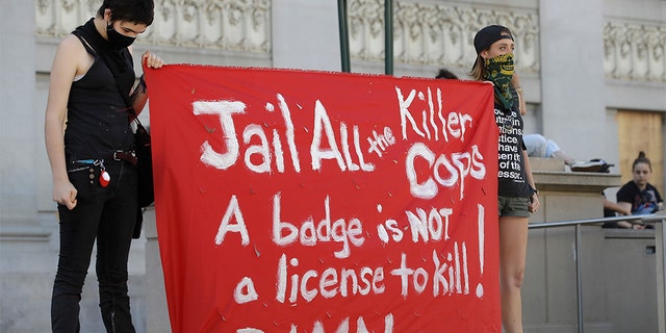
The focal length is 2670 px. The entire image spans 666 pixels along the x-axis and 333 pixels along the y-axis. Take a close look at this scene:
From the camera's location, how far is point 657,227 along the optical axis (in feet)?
55.2

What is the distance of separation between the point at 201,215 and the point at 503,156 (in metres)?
2.55

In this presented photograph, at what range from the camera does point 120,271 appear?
11.8 meters

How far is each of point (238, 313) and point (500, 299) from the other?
7.51ft

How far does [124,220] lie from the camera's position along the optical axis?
11.8 metres

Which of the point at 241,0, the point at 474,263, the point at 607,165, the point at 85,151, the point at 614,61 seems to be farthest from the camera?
the point at 614,61

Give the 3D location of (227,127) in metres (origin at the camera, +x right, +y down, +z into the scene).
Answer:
(-0.49, -0.18, 12.42)

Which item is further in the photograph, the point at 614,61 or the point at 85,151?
the point at 614,61

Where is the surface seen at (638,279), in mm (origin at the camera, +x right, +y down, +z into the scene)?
(2143, 792, 18750)

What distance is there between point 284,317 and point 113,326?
92 centimetres

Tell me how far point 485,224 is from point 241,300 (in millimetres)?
1992

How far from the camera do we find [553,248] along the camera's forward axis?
1897cm

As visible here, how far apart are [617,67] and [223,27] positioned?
7.75 metres

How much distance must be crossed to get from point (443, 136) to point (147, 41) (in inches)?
543

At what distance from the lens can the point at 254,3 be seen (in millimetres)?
28937

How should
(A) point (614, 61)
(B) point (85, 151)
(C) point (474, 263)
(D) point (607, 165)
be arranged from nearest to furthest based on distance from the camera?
(B) point (85, 151) < (C) point (474, 263) < (D) point (607, 165) < (A) point (614, 61)

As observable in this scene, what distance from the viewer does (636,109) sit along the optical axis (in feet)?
114

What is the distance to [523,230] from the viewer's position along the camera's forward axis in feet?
46.3

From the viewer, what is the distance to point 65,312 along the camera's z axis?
11375mm

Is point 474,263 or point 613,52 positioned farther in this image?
point 613,52

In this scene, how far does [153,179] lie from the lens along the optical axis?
12141 mm

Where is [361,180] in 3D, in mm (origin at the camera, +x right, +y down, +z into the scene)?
(139, 68, 13000)

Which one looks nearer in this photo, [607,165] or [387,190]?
[387,190]
